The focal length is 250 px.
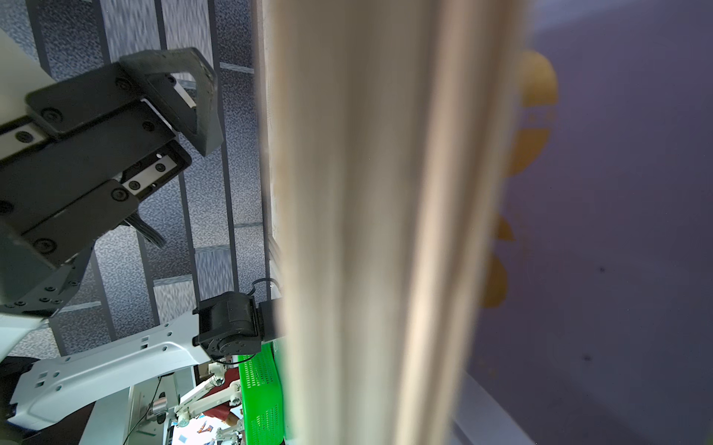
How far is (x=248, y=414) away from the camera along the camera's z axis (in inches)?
24.68

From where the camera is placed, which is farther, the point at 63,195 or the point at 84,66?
the point at 84,66

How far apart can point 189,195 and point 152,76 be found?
1.763 feet

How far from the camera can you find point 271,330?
0.414m

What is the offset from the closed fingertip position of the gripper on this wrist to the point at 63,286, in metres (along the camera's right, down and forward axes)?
(-0.264, 0.001, 0.126)

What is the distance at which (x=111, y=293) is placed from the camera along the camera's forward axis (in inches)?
23.12

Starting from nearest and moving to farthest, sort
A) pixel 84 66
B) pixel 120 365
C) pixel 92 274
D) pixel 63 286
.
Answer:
pixel 63 286 → pixel 120 365 → pixel 84 66 → pixel 92 274

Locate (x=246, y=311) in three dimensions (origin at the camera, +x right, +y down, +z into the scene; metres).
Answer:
(-0.182, 0.131, 0.402)

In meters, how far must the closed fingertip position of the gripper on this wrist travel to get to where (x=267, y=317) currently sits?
0.370

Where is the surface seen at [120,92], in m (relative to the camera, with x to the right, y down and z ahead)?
(-0.153, -0.079, 0.159)

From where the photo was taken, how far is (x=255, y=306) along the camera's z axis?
425mm

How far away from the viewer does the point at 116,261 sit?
1.893ft

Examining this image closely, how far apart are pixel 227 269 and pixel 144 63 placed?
0.621 meters

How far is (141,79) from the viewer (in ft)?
0.530

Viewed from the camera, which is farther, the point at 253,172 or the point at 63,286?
the point at 253,172

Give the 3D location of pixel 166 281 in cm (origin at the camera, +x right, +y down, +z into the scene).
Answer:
(-49.2, 13.5, 63.2)

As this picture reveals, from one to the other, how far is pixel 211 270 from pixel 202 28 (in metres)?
0.532

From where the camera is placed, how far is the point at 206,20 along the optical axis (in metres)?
0.543

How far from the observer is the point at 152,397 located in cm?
76.0

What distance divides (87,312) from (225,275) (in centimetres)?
28.7

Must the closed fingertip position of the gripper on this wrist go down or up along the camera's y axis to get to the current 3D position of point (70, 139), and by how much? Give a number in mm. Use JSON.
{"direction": "up", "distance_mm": 96}

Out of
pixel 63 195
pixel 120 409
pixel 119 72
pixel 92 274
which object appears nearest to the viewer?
pixel 63 195

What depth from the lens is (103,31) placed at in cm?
47.9

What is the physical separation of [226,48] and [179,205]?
36.3cm

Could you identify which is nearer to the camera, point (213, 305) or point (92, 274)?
point (213, 305)
